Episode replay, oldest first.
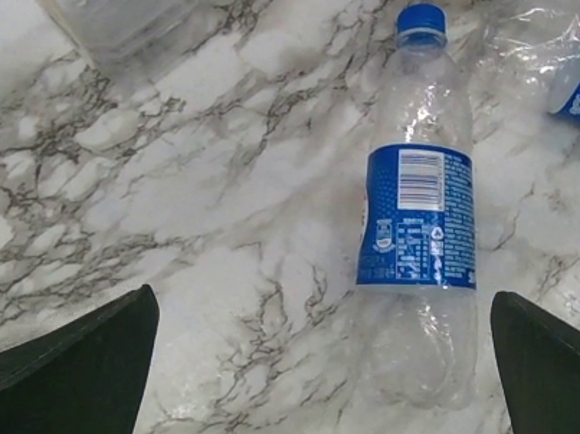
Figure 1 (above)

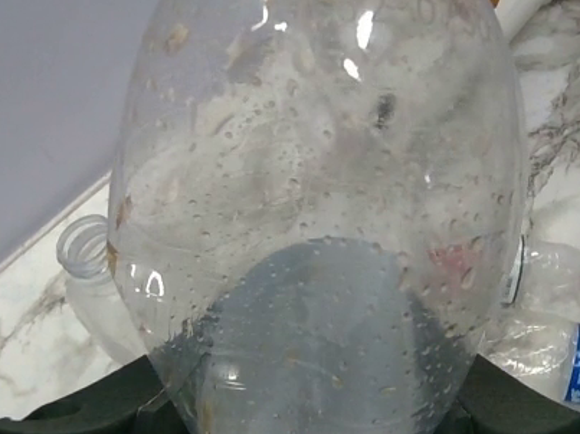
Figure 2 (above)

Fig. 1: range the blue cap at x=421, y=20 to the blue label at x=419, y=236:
135 millimeters
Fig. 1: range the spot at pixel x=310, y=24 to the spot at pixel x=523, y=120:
157 millimeters
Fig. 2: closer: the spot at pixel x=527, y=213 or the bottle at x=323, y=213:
the bottle at x=323, y=213
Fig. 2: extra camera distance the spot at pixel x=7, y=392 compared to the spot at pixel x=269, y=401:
489 millimeters
